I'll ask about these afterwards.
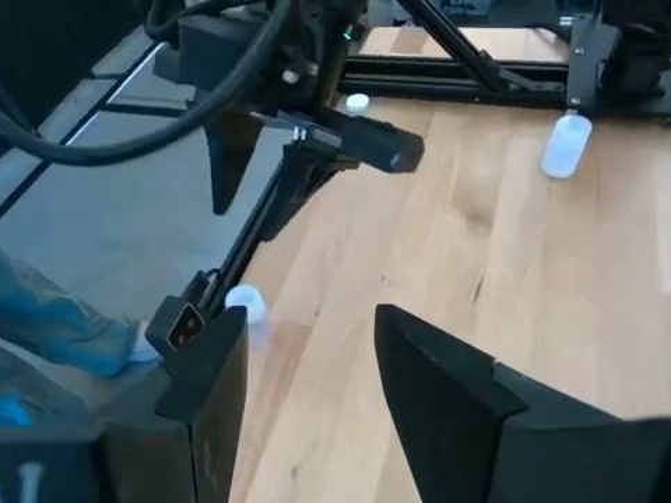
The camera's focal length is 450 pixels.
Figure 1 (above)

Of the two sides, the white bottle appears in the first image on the right.
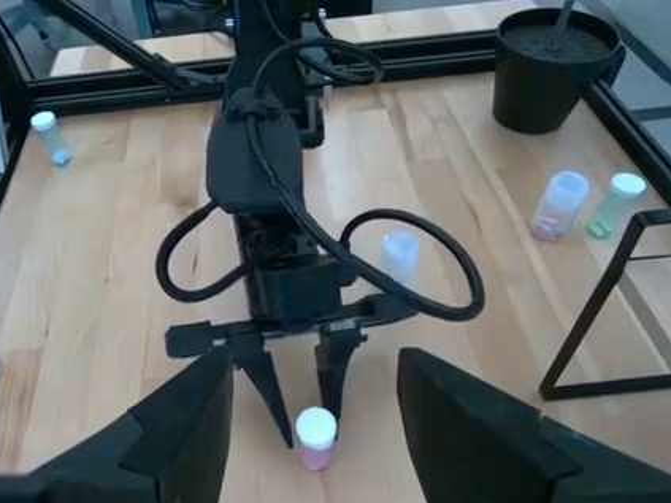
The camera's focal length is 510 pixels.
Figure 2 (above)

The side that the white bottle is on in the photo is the right.
